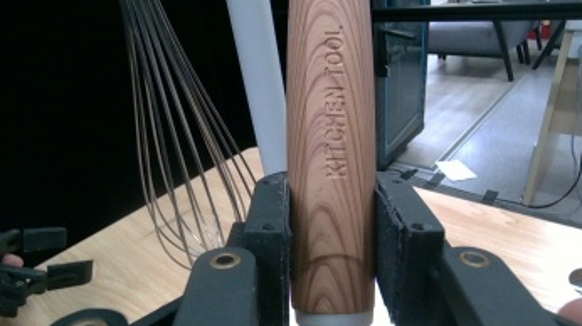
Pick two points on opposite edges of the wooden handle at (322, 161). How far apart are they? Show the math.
Physical size ≈ 2.3 cm
Edge pixels: (288, 161), (374, 161)
Apparent size = 374 - 288 = 86 px
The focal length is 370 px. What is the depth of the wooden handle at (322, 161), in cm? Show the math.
Distance from the camera = focal length · physical size / apparent size = 370 · 2.3 / 86 = 9.9 cm
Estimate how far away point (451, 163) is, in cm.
190.7
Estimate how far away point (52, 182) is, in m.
1.05
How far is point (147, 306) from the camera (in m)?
0.38
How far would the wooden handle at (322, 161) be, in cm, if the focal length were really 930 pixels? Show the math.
Distance from the camera = focal length · physical size / apparent size = 930 · 2.3 / 86 = 24.9 cm
